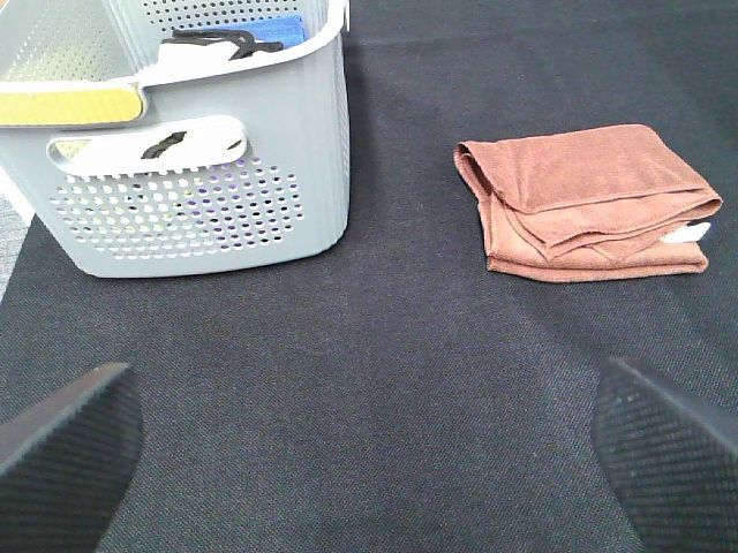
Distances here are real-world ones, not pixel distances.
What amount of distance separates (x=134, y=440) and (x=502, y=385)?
0.276m

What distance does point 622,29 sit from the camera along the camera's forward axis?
60.3cm

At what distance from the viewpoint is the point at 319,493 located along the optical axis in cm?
32.1

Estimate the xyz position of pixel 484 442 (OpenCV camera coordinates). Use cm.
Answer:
(6.9, 11.2, 33.3)

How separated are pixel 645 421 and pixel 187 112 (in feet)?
0.897

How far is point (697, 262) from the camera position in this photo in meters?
0.393

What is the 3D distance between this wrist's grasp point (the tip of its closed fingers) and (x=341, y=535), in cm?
22.3

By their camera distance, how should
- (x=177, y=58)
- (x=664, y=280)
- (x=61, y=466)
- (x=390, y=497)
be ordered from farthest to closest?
(x=177, y=58), (x=664, y=280), (x=390, y=497), (x=61, y=466)

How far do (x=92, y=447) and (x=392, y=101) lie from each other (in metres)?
0.489

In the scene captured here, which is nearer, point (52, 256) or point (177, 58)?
point (52, 256)

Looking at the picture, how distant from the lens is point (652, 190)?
40.3cm

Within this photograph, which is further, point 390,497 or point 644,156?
point 644,156

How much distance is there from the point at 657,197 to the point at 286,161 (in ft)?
0.848

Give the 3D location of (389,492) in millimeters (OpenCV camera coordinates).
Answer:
(12, 135, 320)

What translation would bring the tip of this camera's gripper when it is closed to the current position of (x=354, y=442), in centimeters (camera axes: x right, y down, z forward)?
(-0.7, 8.2, 21.7)

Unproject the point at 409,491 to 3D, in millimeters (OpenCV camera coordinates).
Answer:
(24, 134, 319)

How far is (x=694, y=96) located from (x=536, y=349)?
1.053 ft

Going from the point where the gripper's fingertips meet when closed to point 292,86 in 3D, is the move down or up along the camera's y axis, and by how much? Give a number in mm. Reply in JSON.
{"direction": "up", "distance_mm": 120}

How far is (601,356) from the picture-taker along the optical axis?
353 millimetres

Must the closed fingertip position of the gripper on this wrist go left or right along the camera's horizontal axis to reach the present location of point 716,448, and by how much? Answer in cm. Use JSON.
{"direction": "right", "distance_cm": 5.3}

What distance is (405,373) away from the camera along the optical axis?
36.4 cm

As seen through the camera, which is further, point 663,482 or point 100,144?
point 100,144

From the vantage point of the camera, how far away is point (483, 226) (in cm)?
42.5

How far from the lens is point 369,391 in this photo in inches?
14.09

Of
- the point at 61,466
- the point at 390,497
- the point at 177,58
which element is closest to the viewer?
the point at 61,466

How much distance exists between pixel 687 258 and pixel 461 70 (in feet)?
0.951

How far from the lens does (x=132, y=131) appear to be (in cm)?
31.6
